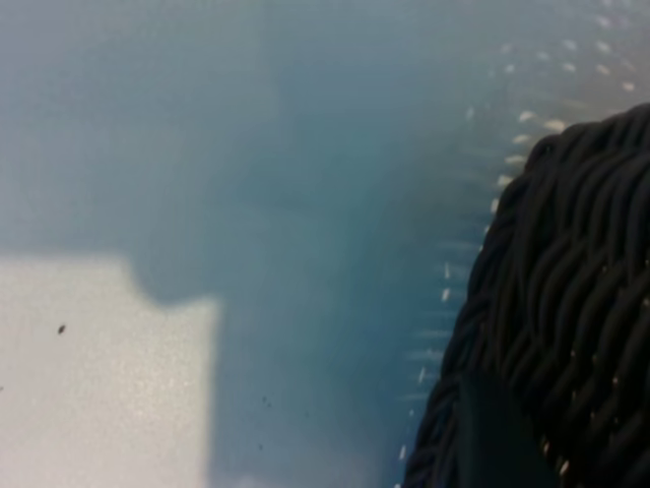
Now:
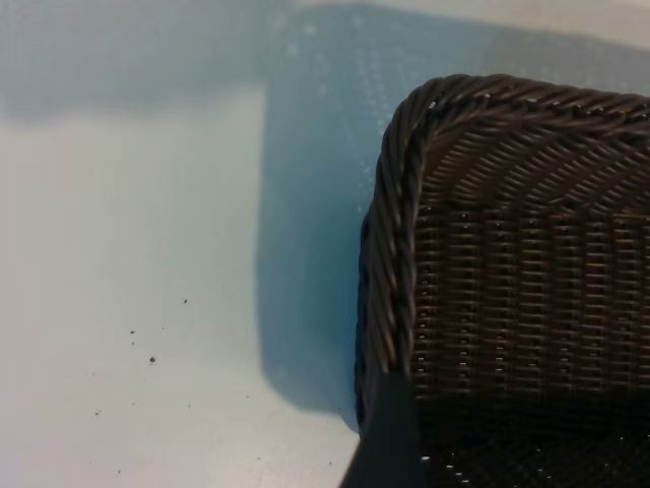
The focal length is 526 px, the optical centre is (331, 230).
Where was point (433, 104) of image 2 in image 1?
moved
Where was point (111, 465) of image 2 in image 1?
out of view
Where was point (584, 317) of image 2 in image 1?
out of view
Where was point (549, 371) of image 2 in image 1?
out of view
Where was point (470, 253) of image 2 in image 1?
out of view
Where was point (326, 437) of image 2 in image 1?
out of view
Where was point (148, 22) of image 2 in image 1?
out of view
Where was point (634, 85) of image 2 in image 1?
out of view
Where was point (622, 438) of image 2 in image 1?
out of view
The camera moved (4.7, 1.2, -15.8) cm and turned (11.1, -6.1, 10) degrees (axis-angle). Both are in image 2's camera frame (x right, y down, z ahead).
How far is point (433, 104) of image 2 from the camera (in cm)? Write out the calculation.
Same point in image 1: it moved, so can't triangulate
Depth ≈ 20.8 cm
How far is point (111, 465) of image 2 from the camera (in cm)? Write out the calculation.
Same point in image 1: out of view, so can't triangulate
Depth ≈ 25.1 cm
